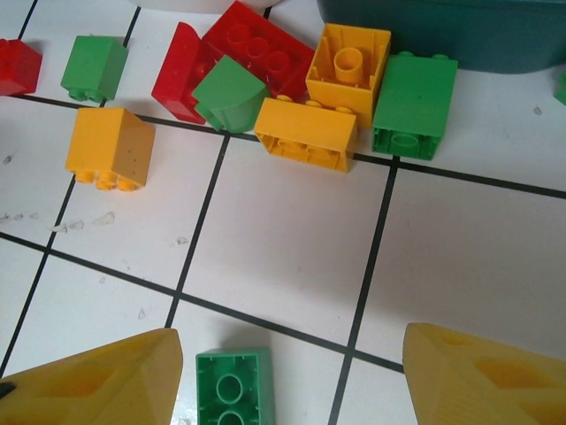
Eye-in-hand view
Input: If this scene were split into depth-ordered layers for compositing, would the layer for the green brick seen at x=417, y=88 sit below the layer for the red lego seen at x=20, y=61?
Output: no
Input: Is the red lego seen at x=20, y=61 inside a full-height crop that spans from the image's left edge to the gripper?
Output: yes
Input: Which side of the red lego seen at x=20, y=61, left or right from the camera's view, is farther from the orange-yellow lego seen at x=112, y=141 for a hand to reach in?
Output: left
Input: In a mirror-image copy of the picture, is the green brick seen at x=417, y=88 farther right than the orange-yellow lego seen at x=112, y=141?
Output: no
